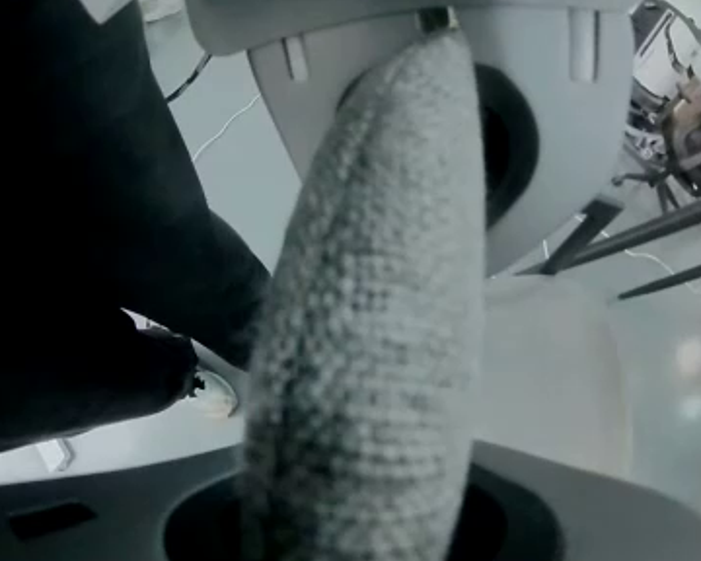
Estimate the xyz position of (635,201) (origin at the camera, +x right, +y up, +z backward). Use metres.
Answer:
(1.696, 0.480, -1.266)

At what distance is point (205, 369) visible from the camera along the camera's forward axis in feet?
2.489

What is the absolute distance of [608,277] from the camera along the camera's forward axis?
1.031 m

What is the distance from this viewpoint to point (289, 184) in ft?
3.391

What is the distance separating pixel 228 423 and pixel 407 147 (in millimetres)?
848

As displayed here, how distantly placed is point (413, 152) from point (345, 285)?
1.29 inches

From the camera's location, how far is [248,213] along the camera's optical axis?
982 millimetres

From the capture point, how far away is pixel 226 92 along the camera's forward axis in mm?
1167

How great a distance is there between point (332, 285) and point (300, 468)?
3.7cm

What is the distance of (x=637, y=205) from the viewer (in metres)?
1.255

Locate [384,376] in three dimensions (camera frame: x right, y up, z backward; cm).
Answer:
(0.6, -1.8, -5.3)

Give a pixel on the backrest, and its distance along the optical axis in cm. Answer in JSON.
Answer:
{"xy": [359, 423], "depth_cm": 5.2}

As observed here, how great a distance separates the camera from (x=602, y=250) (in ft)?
1.833

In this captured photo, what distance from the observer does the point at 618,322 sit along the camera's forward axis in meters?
0.952
